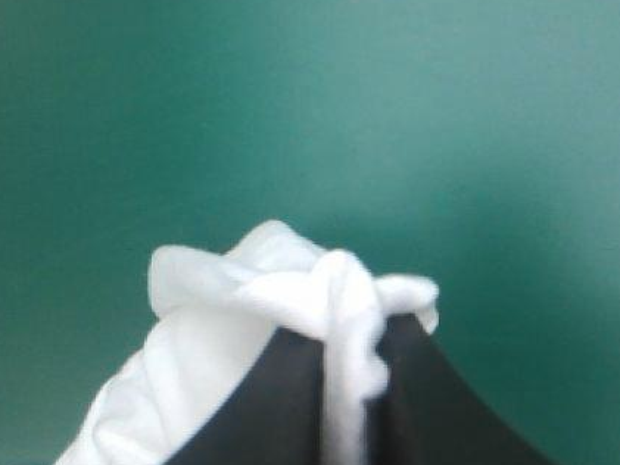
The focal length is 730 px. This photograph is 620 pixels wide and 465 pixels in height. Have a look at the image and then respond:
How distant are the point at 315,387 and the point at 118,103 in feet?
0.45

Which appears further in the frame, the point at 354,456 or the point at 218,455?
the point at 354,456

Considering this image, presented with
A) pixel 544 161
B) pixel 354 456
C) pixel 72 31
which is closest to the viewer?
pixel 354 456

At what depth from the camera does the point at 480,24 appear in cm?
18.2

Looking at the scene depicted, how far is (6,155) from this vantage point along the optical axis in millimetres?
216

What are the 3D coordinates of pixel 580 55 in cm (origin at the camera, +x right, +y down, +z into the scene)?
(6.7, -4.4, 17.6)

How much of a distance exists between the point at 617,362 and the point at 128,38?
15.5 cm

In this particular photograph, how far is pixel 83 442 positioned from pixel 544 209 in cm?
12.8

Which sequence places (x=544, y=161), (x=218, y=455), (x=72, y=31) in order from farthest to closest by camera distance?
(x=72, y=31) > (x=544, y=161) > (x=218, y=455)

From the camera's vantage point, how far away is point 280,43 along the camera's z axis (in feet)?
0.64

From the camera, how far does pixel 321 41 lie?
192 millimetres

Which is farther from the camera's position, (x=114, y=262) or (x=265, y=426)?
(x=114, y=262)

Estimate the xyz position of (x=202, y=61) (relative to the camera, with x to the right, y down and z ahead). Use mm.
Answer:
(-30, -48, 201)

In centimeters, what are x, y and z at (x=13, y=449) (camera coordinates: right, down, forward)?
(-8.2, 6.0, 21.5)

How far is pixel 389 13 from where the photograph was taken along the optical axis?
0.19 m

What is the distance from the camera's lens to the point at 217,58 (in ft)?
0.66

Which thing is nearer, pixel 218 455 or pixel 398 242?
pixel 218 455

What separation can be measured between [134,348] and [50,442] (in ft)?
0.12

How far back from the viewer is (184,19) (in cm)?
20.2

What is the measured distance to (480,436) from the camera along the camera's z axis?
8.0 centimetres

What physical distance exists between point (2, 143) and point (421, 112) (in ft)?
0.40

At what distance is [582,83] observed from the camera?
0.18 metres

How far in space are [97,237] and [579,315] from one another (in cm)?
13.0
